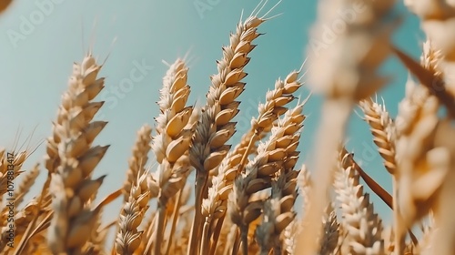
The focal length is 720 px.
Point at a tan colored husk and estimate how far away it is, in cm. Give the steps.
Position in the image: (137, 158)
Edges: (125, 201), (147, 125)
Size in the image = sqrt((147 - 125)^2 + (201 - 125)^2) = 79 px
True size ≈ 8.0 cm
Distance from the camera = focal length * true size / size in the image = 720 * 8.0 / 79 = 72.9 cm
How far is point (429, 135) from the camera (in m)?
0.34
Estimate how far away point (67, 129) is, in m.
0.41
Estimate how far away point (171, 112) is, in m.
0.49
